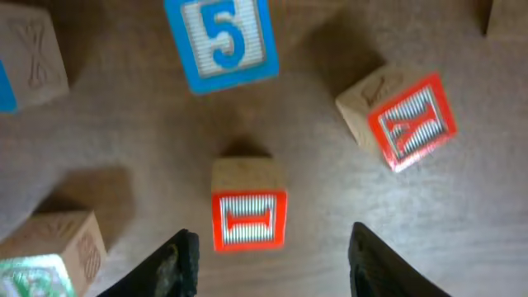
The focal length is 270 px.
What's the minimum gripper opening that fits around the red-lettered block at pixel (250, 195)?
About 1.2 inches, judging by the image.
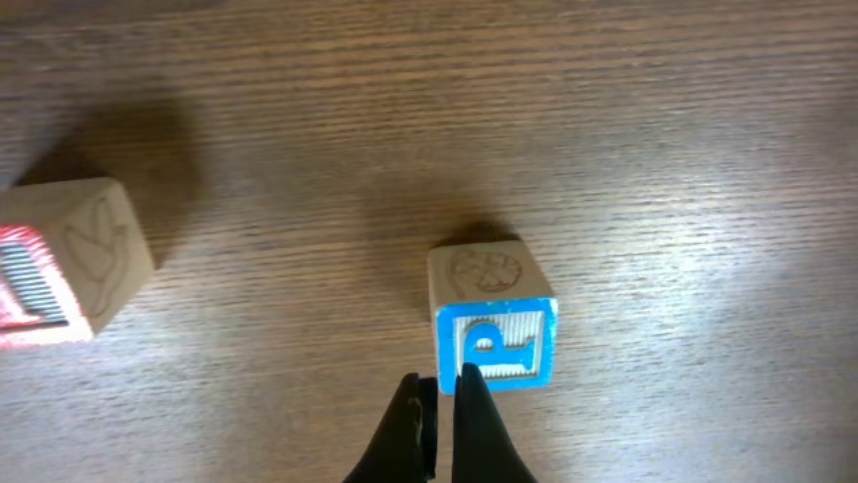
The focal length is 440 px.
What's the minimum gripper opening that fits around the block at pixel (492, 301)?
About 1.2 inches, judging by the image.
